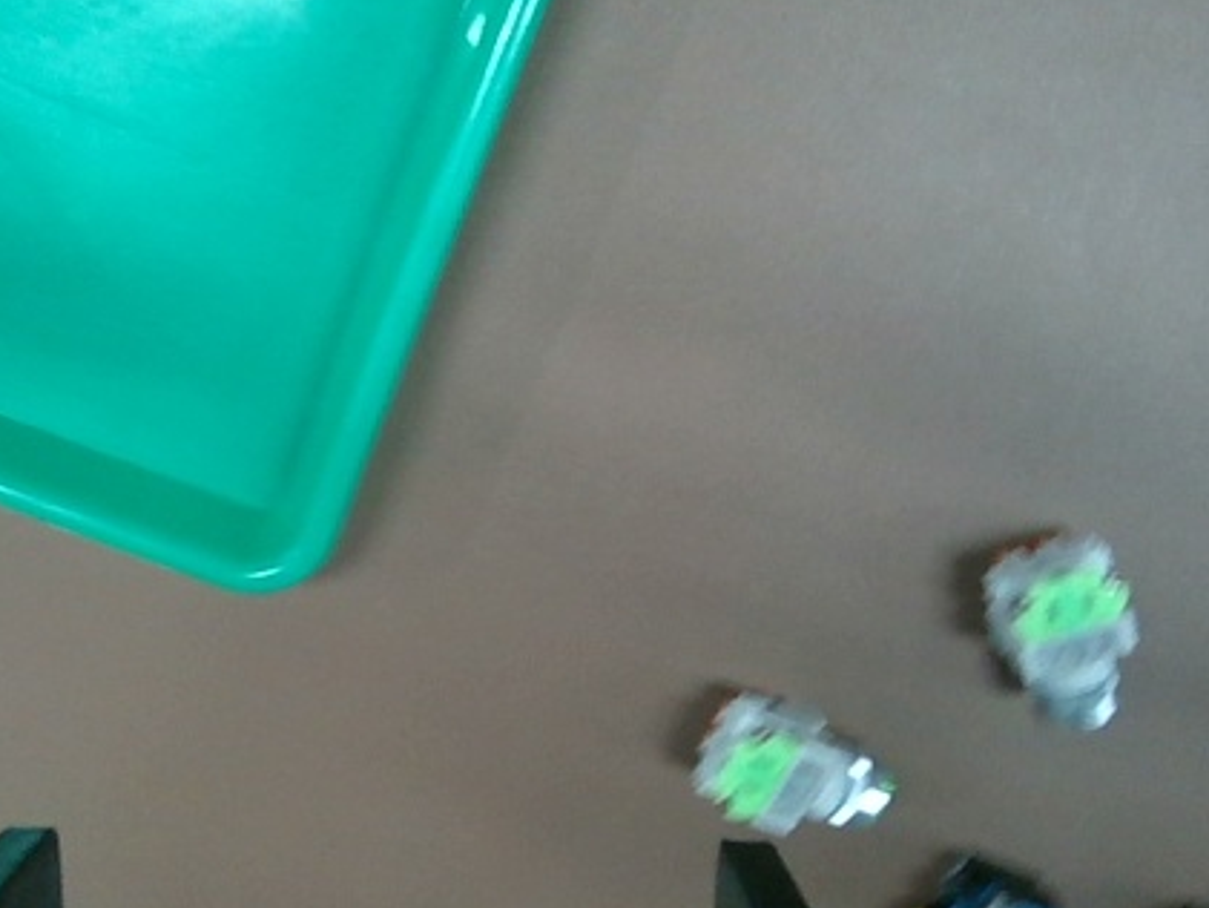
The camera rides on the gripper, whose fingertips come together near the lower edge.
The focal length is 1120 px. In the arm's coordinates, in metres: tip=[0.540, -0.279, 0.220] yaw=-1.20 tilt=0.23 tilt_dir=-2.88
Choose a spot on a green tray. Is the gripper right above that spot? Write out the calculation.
Green tray: pixel (21, 139)
Where the gripper would land: (444, 460)
Error right in the picture ≈ -0.128 m
Error up in the picture ≈ 0.108 m
Picture right, in the arm's axes = (cos(yaw), sin(yaw)) = (cos(-1.20), sin(-1.20)) = (0.362, -0.932)
Picture up, in the arm's axes = (-sin(yaw), cos(yaw)) = (0.932, 0.362)
Move = error right × picture right + error up × picture up = -0.128 × (0.362, -0.932) + 0.108 × (0.932, 0.362) = (0.054, 0.158) m
Goal = tip + move = (0.540, -0.279) + (0.054, 0.158) = (0.594, -0.121) m
Length of the move = √(0.054² + 0.158²) = 0.167 m
Lined up (within 0.02 m)? 0.167 ≥ 0.02, so no
